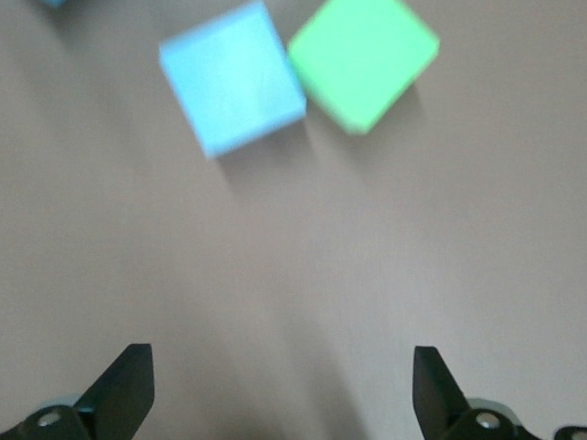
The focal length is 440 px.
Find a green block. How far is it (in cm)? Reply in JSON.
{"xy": [361, 50], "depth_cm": 23.7}
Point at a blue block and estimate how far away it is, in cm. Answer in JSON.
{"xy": [230, 73], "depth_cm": 23.7}
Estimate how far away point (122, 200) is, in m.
0.30
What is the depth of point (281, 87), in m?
0.24
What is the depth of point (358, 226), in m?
0.31
